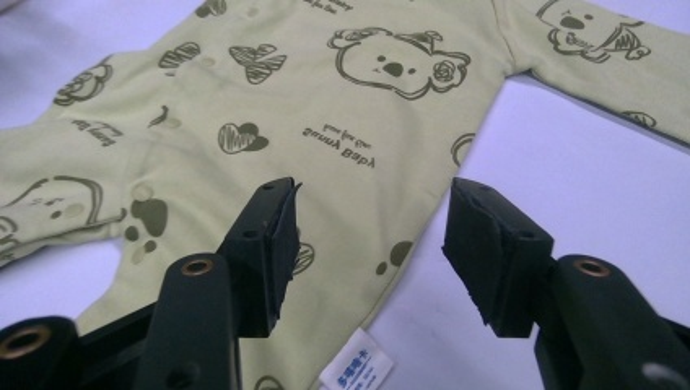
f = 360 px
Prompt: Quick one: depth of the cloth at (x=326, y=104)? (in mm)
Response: 223 millimeters, roughly.

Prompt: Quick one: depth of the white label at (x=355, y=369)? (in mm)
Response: 146 millimeters, roughly.

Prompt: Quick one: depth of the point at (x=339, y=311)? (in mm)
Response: 156 millimeters, roughly.

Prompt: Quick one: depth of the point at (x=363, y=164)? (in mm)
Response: 198 millimeters, roughly.

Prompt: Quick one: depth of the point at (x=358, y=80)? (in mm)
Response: 232 millimeters, roughly.

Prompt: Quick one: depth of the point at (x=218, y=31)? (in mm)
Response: 266 millimeters, roughly.

